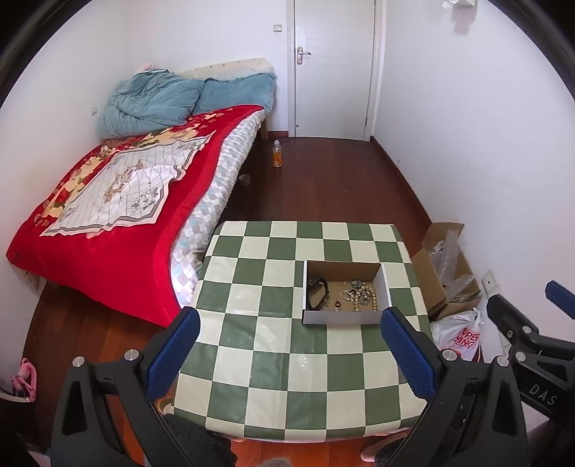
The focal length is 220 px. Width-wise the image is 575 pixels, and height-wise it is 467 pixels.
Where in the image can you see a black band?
[317, 293]

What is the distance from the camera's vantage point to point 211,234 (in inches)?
27.51

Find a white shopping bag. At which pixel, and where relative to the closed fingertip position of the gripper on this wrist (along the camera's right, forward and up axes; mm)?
(462,334), offset (688, 485, -327)

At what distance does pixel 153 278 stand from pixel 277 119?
2.205 meters

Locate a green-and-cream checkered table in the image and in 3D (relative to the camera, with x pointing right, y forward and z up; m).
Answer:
[273,359], at (-0.031, 0.401, -0.235)

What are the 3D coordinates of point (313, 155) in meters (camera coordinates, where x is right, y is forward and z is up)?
(0.231, 1.975, 0.839)

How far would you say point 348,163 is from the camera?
1878mm

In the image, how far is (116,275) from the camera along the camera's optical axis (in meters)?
0.538

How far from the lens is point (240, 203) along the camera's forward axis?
4.827ft

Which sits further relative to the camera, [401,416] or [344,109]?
[344,109]

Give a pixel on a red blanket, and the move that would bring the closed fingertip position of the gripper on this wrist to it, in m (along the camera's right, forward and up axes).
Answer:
(108, 216), offset (-0.726, 0.530, 0.145)

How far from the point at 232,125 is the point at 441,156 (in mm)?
1333

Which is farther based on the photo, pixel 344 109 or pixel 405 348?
pixel 344 109

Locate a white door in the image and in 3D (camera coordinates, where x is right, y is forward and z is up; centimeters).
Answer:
(332, 68), at (44.3, 167.4, 176.0)

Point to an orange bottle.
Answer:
(277, 155)

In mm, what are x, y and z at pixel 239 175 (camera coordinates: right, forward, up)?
(-408, 1716, 560)

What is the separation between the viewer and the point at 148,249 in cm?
52.7

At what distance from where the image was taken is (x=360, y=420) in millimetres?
304

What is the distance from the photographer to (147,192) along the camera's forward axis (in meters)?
0.746

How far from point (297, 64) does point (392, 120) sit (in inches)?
42.93

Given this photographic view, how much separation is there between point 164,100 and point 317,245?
1873 mm

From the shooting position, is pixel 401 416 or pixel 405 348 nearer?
pixel 405 348

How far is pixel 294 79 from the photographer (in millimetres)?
1792
